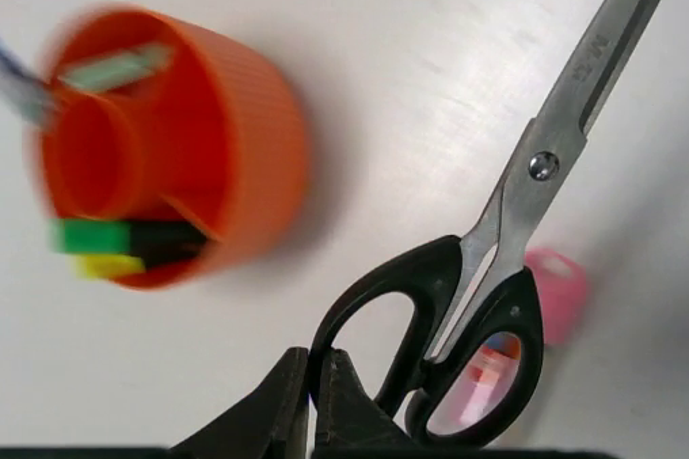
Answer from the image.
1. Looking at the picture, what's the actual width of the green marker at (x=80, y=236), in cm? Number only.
1.8
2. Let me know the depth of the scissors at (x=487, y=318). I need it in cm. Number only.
14.0
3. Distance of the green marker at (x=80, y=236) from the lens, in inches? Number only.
11.1
